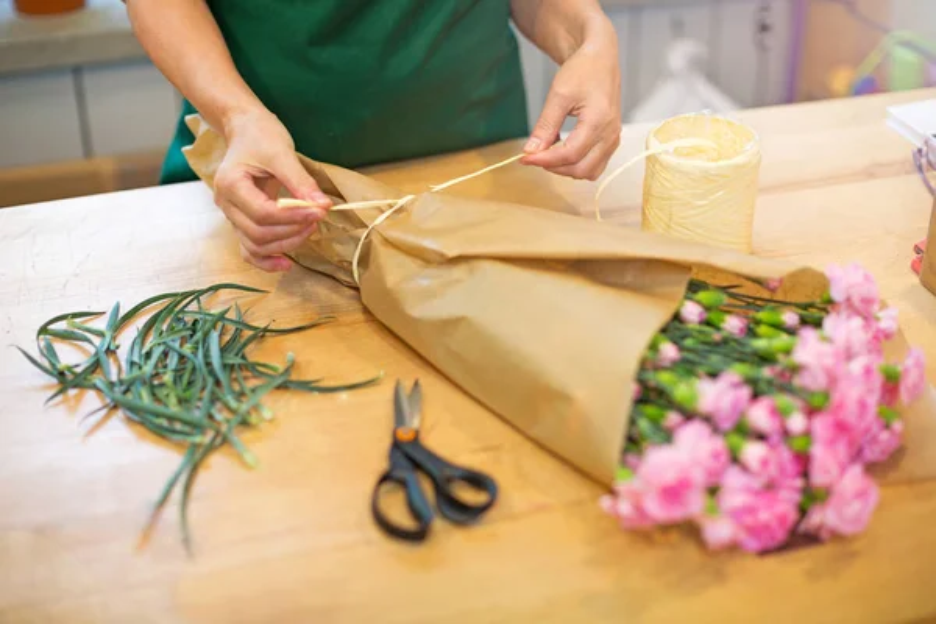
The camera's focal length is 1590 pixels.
Estimate the distance between the camera and the cream twine spool seen at column 702, row 181.
1.4 meters
Estimate how far from the lens the black handled scissors seen at column 431, row 467 is.
1.2 meters
Along the viewing direction, how far away is the point at column 283, row 495?
1.2 meters
